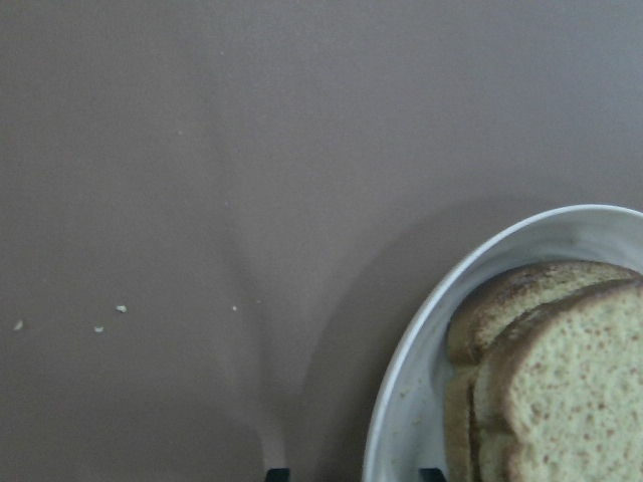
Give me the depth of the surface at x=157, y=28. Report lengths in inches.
6.2 inches.
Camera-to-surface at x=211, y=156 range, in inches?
6.3 inches.
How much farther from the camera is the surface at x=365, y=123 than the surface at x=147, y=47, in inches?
0.9 inches.
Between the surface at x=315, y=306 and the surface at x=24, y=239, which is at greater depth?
The surface at x=315, y=306.
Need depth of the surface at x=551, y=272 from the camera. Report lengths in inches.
6.9 inches.
